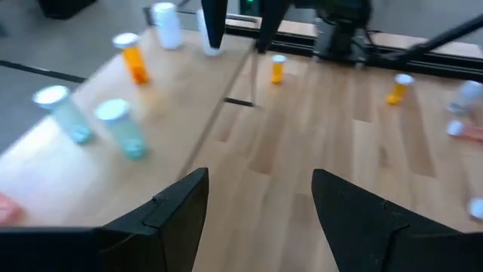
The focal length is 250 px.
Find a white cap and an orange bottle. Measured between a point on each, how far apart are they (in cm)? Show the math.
White cap: pixel (53, 94), depth ≈ 22.8 cm
Orange bottle: pixel (124, 41), depth ≈ 29.0 cm
Difference across the image ≈ 8.4 cm
Depth difference = 29.0 - 22.8 = 6.2 cm
Total distance = √(difference across the image² + depth difference²) = √(8.4² + 6.2²) = 10.4 cm
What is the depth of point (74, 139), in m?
0.263
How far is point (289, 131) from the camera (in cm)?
47.0
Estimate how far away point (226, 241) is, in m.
0.341
